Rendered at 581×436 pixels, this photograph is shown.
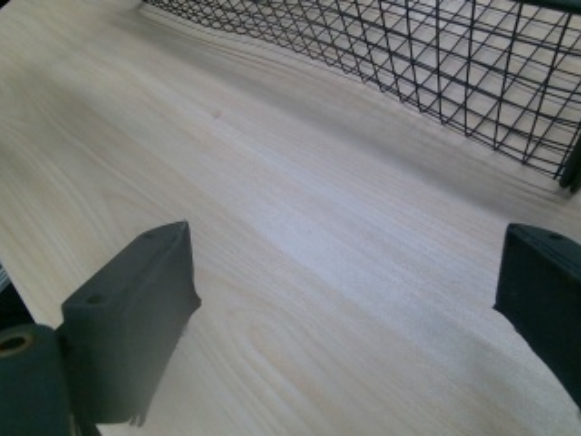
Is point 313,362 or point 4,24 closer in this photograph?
point 313,362

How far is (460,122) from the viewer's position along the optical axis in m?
0.181

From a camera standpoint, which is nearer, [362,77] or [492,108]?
[492,108]

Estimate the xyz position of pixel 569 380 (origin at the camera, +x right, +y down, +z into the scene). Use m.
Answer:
(0.055, 0.032, 0.075)

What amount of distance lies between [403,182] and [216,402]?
0.123m

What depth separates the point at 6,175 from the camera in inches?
11.64

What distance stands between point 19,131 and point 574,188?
1.223 ft

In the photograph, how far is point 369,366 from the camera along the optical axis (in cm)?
14.7

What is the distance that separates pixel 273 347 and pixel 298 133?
0.368 ft

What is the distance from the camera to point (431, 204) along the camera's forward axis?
16.8 centimetres

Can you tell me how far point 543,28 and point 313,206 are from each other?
0.146 meters

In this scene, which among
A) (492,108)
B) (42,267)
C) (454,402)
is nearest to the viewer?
(454,402)

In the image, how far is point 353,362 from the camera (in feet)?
0.491

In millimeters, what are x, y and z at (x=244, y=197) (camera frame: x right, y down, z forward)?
(-24, -11, 207)

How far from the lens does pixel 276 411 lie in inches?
5.96

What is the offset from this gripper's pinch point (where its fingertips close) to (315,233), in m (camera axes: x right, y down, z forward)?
(-0.003, 0.001, 0.070)

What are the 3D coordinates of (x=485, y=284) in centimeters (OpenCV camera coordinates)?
(7.4, 2.5, 14.5)

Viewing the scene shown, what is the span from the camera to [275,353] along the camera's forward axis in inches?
6.39

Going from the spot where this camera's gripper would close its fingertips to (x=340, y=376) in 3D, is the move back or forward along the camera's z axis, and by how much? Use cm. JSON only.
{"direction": "forward", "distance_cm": 3.7}

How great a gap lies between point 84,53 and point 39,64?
5.5cm

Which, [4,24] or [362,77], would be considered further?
[4,24]

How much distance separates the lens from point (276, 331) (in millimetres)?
166

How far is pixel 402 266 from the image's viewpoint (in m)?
0.160

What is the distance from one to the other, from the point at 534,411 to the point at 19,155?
1.156ft

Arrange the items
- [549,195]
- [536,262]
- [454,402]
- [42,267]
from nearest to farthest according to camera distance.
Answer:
[536,262]
[454,402]
[549,195]
[42,267]

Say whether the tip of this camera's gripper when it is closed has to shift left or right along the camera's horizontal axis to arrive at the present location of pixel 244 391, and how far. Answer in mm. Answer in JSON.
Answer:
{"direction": "left", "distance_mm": 33}

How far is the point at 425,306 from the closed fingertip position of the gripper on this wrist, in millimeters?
60
